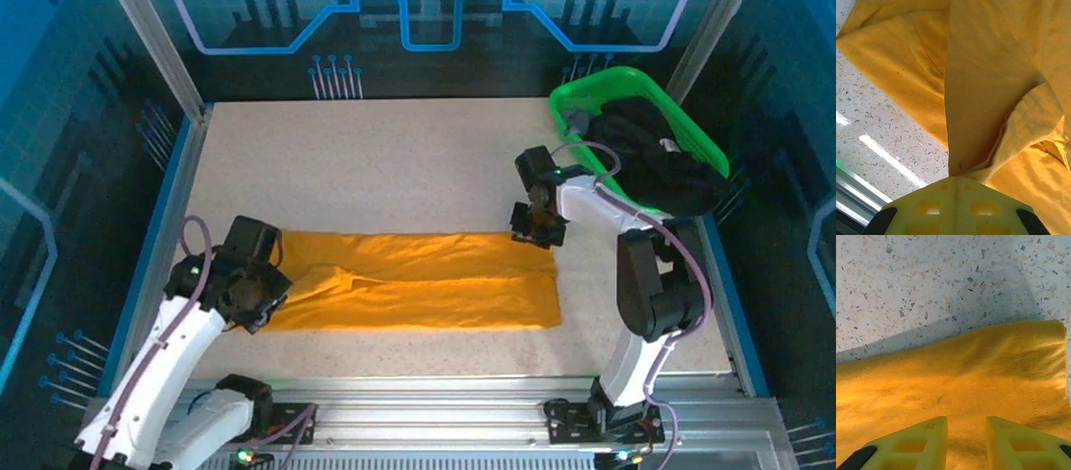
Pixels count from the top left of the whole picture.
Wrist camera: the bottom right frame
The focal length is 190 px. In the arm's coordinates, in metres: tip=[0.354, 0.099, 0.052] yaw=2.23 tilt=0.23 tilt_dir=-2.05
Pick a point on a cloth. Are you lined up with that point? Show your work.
Cloth: pixel (953, 377)
Where the gripper would land: (971, 392)
Offset right in the picture ≈ -0.012 m
Offset up in the picture ≈ 0.012 m
Picture right, in the arm's axes = (cos(yaw), sin(yaw)) = (cos(2.23), sin(2.23)) = (-0.612, 0.790)
Picture up, in the arm's axes = (-sin(yaw), cos(yaw)) = (-0.790, -0.612)
Move = offset right × picture right + offset up × picture up = -0.012 × (-0.612, 0.790) + 0.012 × (-0.790, -0.612) = (-0.002, -0.017) m
Goal = tip + move = (0.354, 0.099) + (-0.002, -0.017) = (0.352, 0.082) m
Length of the move = √((-0.002)² + (-0.017)²) = 0.017 m
Lined up (within 0.02 m)? 0.017 < 0.02, so yes
